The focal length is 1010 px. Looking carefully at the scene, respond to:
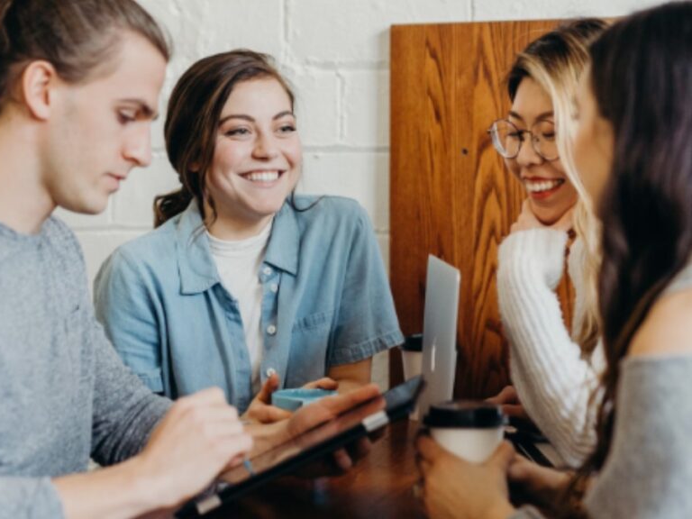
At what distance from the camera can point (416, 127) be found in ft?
6.58

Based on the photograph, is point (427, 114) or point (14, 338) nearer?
point (14, 338)

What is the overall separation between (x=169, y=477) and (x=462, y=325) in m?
1.16

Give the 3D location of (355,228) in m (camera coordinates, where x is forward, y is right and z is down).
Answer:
(1.88, 0.02, -0.06)

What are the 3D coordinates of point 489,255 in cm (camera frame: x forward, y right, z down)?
(202, 29, -1)

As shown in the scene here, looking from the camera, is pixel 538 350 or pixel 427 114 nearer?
pixel 538 350

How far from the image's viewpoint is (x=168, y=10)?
2098mm

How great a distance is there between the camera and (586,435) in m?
1.23

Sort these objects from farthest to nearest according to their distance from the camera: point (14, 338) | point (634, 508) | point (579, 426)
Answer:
1. point (579, 426)
2. point (14, 338)
3. point (634, 508)

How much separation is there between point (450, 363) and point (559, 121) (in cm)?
45

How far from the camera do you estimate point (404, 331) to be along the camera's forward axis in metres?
2.05

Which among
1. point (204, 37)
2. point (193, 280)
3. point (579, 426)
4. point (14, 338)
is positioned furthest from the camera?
point (204, 37)

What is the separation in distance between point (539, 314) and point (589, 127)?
1.55ft

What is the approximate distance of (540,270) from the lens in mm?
1443

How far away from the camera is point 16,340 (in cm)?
103

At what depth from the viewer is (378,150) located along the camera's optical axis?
2039 millimetres

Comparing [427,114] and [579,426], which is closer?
[579,426]

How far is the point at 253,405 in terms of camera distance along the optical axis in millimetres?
1426

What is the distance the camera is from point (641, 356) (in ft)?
2.44

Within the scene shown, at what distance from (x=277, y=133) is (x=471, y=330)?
1.87ft

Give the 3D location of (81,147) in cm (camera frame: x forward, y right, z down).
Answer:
(107, -28, -12)

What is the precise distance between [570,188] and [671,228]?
783 mm

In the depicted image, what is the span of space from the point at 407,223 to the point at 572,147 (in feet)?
1.90
